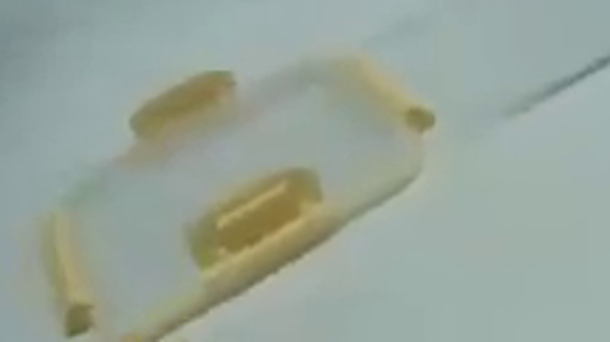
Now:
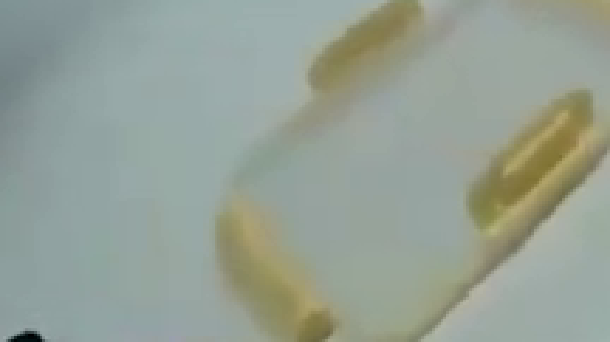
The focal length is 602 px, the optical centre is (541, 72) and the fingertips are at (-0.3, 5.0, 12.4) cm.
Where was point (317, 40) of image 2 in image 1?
[145, 96]
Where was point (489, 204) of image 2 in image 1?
[209, 249]
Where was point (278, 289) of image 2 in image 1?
[62, 282]
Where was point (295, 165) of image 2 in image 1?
[114, 193]
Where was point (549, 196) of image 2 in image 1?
[275, 256]
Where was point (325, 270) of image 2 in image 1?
[104, 276]
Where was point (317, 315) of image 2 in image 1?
[81, 308]
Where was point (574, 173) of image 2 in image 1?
[303, 240]
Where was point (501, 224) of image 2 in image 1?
[220, 269]
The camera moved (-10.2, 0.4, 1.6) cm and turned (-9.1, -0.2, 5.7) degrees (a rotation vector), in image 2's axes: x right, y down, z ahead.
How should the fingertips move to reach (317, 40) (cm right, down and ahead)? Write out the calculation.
Same point in image 1: (145, 96)
Lens distortion: too large to triangulate
Depth by eye ≈ 28.5 cm
Right of the camera ≈ -11.1 cm
Down from the camera ≈ -1.6 cm
Offset = (right, down, depth) − fingertips = (-11.1, -1.6, 28.5) − (-0.3, 5.0, 12.4) = (-10.8, -6.6, 16.1) cm
Would the fingertips close on that exact spot? no
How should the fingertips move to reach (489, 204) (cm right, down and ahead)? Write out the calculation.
Same point in image 1: (209, 249)
Lens distortion: too large to triangulate
Depth by eye ≈ 18.7 cm
Right of the camera = (x − centre x) × depth / focal length = (489 − 541) × 18.7 / 602 = -1.6 cm
Down from the camera = (y − centre y) × depth / focal length = (204 − 72) × 18.7 / 602 = 4.1 cm
Offset = (right, down, depth) − fingertips = (-1.6, 4.1, 18.7) − (-0.3, 5.0, 12.4) = (-1.3, -0.9, 6.3) cm
Would the fingertips close on that exact spot? no
